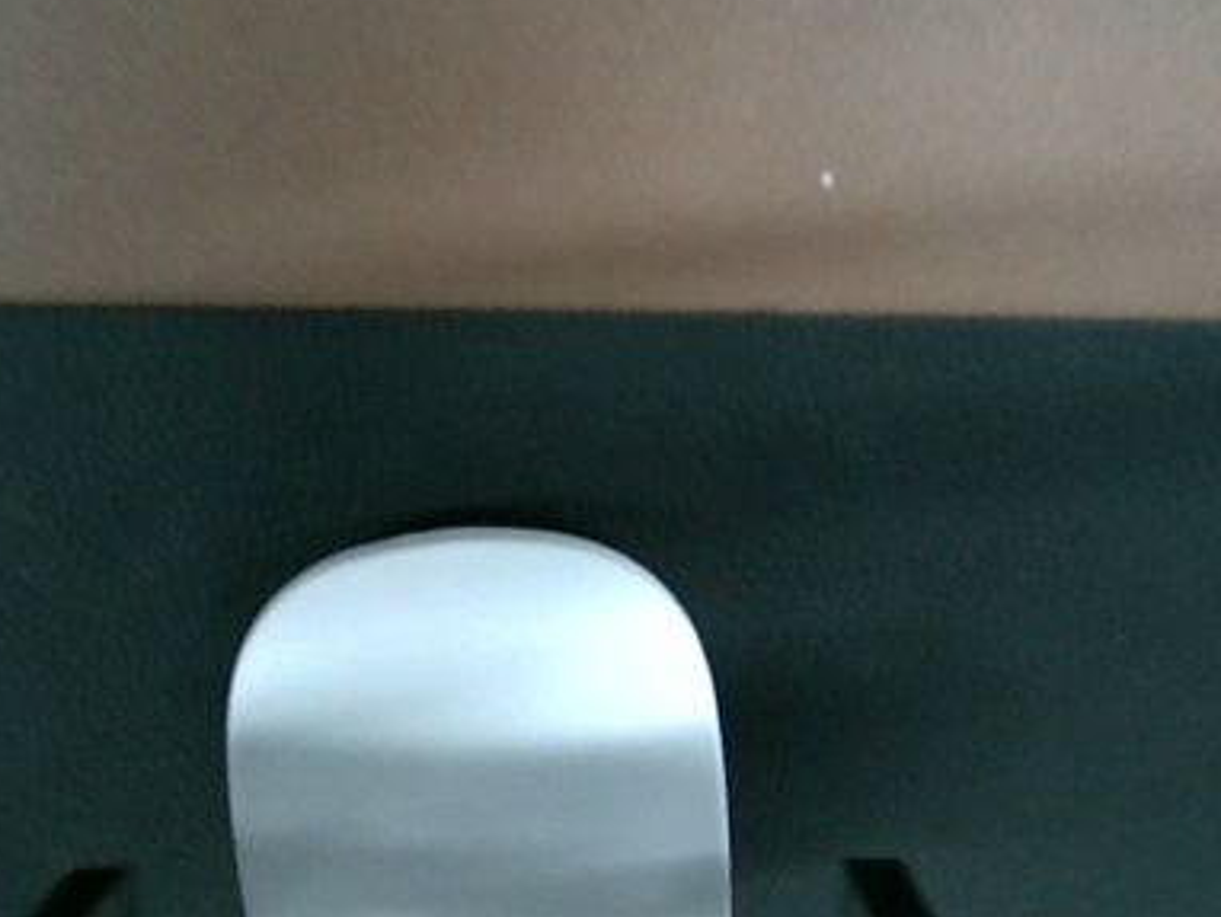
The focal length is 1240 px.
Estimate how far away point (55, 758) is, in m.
0.163
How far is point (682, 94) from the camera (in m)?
0.131
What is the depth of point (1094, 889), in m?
0.181
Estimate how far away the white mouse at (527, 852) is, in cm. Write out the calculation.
Physical size ~ 5.9 cm
Endpoints: (238, 868), (729, 842)
Apparent size = sqrt((729 - 238)**2 + (868 - 842)**2) = 492 px
Depth = focal length * physical size / apparent size = 1240 * 5.9 / 492 = 14.9 cm
